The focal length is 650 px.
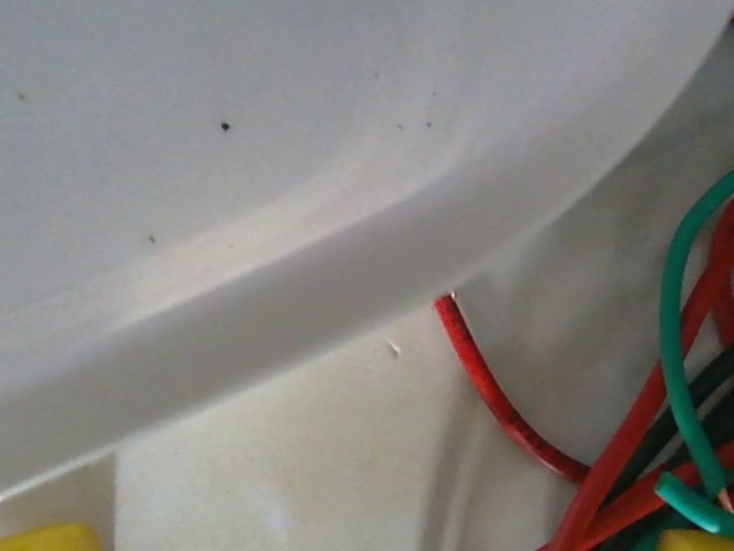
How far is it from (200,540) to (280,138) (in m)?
0.063

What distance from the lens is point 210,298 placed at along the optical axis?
10.0 cm

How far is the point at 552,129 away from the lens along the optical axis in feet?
0.357

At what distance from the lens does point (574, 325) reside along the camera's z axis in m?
0.104

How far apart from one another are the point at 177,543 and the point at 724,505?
78 mm

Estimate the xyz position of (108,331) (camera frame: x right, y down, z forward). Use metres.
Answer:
(-0.039, 0.009, 0.098)

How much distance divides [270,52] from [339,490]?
70mm

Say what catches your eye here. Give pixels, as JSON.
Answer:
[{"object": "cables", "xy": [711, 469]}]

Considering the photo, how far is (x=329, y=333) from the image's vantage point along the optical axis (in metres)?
0.101

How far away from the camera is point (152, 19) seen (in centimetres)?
10.6

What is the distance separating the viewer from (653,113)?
11.1 centimetres

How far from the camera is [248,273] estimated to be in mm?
101

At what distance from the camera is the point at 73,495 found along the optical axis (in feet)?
0.307

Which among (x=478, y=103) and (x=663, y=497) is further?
(x=478, y=103)

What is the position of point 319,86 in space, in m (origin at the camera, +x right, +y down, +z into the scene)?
(-0.008, -0.030, 0.107)

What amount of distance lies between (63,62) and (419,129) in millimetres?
57
